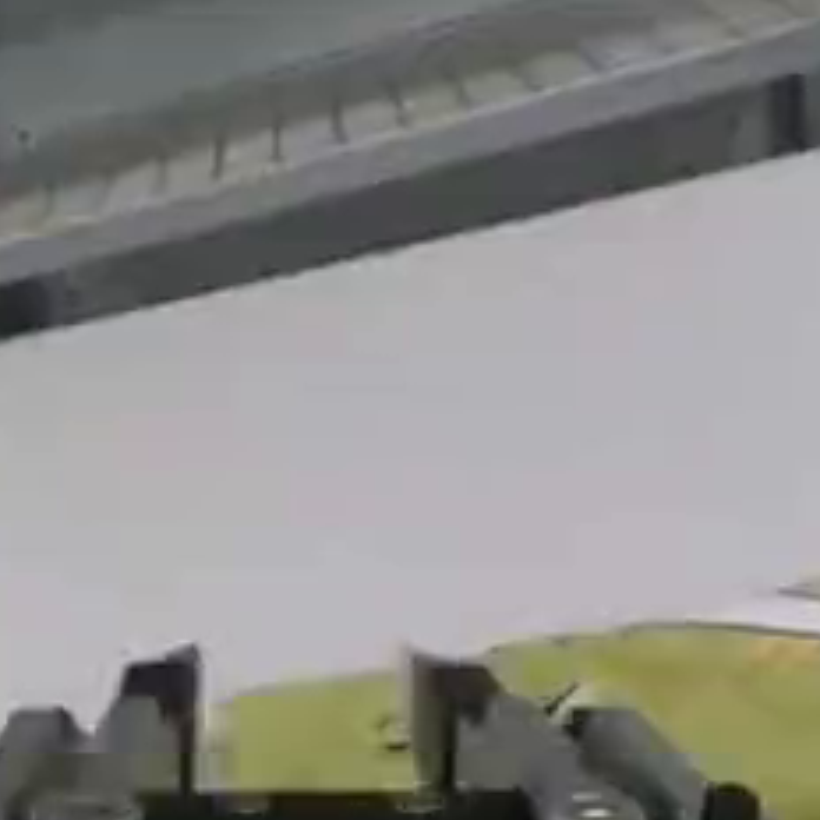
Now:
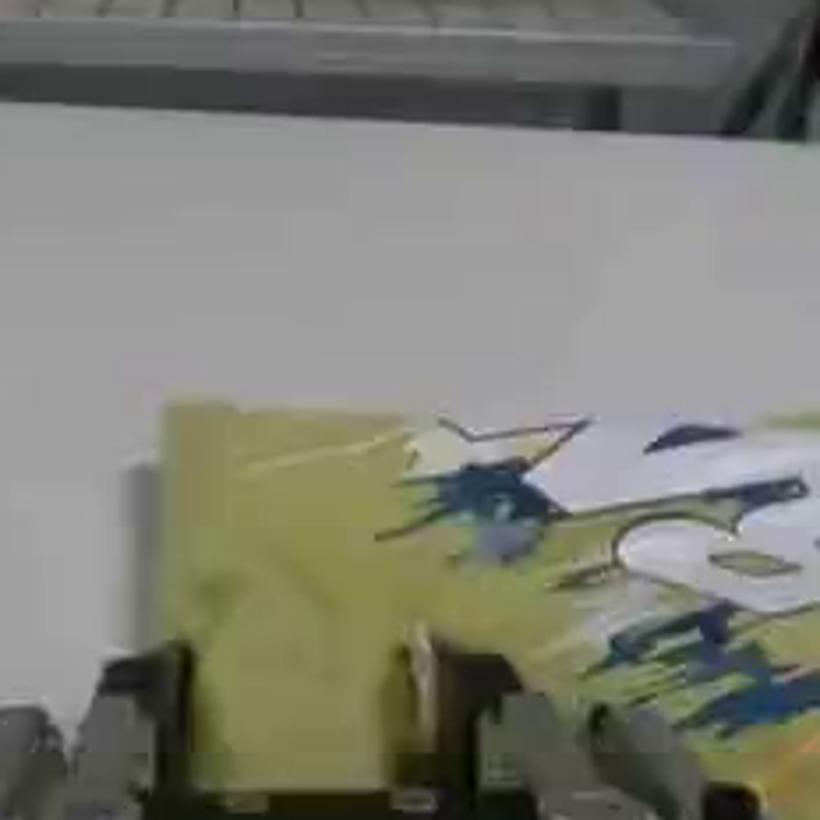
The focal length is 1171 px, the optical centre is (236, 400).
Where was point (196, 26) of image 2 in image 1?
[364, 145]
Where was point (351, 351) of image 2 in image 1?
[685, 446]
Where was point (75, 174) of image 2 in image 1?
[343, 334]
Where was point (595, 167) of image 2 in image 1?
out of view
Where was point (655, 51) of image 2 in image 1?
out of view
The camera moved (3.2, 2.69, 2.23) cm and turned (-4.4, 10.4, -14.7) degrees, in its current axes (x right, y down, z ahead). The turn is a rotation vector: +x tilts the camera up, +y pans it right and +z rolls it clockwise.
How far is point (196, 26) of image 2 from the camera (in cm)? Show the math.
Match in image 1: (364, 145)
Lens distortion: small
With the camera's turn undone = (364, 145) rotated by (4.4, -10.4, 14.7) degrees = (226, 67)
Shift in y = 67 - 26 = 41 px
Pixels from centre = 67 - 400 = -333 px
Depth = (focal length * move down - pixels from centre * move ahead) / shift = (1171 * 2.69 - (-333) * 2.23) / 41 = (3149.99 - (-742.59)) / 41 = 3892.58 / 41 = 94.9 cm
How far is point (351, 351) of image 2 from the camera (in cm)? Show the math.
Match in image 1: (685, 446)
Lens distortion: small
With the camera's turn undone = (685, 446) rotated by (4.4, -10.4, 14.7) degrees = (442, 437)
Shift in x = 442 - 351 = 91 px
Pixels from centre = 442 - 236 = 206 px
Depth = (focal length * move right - pixels from centre * move ahead) / shift = (1171 * 3.2 - 206 * 2.23) / 91 = (3747.2 - 459.38) / 91 = 3287.82 / 91 = 36.1 cm
